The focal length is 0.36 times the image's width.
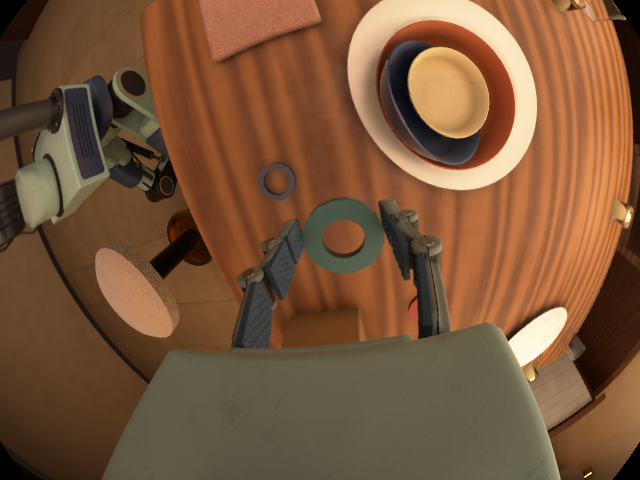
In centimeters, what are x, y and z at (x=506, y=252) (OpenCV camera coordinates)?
(32.7, 2.2, 30.6)

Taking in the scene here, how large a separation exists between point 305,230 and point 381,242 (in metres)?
0.063

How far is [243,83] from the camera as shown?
0.237m

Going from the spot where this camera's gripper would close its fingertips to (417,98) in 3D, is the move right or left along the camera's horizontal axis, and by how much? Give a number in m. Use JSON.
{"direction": "right", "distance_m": 0.090}

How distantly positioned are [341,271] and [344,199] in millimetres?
66

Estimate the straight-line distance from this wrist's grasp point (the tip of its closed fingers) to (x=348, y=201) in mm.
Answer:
25

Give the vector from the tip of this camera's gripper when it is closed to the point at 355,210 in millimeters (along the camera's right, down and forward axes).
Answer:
(12, -18, 3)

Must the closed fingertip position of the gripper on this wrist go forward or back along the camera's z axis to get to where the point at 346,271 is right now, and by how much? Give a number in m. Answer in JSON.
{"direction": "forward", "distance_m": 0.030}

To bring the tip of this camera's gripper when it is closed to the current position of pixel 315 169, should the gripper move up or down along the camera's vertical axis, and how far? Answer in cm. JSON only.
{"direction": "up", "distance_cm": 8.6}

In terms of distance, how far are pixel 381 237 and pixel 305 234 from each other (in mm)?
62

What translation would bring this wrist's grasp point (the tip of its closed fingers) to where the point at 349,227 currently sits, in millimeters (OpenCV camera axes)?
(26, -13, 149)

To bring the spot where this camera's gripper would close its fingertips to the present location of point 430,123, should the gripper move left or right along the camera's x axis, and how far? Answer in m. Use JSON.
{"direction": "right", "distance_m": 0.104}

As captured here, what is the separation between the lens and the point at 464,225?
0.296 m

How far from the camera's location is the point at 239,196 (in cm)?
31.3

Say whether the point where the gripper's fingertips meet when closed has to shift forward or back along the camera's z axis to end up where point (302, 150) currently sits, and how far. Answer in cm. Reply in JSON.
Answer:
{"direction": "forward", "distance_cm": 10.5}

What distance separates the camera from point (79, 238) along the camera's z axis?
5.026ft

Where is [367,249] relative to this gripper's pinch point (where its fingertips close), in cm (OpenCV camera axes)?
(2.5, 1.3, 1.8)

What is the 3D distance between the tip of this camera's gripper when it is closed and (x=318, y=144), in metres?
0.153

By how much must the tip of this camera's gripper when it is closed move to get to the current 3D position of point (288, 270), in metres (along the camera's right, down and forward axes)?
(-0.036, 0.025, -0.022)

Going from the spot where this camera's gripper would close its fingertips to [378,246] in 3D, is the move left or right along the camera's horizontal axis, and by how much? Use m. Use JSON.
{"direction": "right", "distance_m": 0.034}
